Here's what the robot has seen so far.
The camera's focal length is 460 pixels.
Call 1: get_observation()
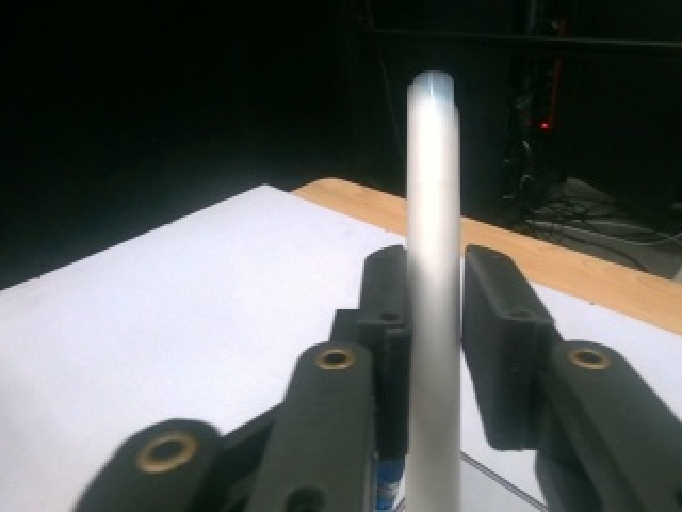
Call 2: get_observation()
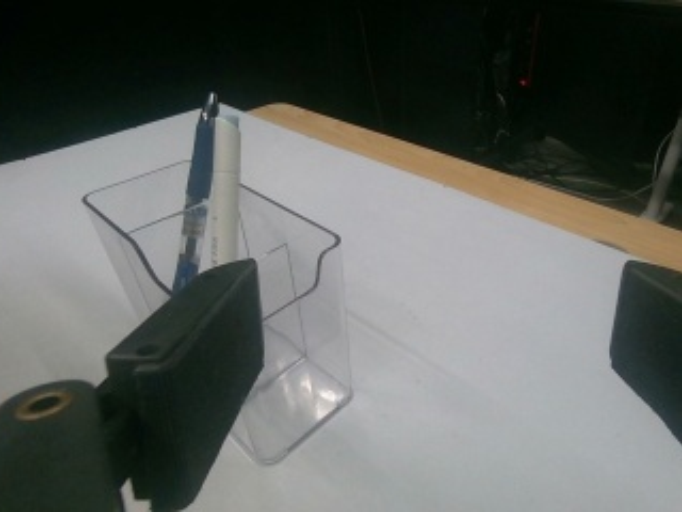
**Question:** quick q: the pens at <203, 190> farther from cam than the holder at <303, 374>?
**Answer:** Yes.

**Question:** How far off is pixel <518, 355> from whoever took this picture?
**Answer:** 26.3 centimetres.

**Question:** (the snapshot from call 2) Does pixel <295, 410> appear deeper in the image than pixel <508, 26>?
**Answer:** No.

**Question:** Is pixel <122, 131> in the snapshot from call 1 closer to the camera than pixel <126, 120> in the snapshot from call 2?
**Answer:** Yes.

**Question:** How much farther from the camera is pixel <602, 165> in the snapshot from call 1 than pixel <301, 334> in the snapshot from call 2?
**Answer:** 158.7 centimetres.

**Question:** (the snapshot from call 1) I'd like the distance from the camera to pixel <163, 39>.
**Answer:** 89.2 centimetres.

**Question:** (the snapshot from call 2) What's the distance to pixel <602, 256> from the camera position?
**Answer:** 33.4 centimetres.

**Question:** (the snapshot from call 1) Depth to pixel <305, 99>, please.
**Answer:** 120.6 centimetres.

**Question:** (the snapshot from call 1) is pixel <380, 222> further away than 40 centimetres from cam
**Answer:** Yes.

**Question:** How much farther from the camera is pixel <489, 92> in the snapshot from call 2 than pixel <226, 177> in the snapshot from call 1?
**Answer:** 79.9 centimetres.

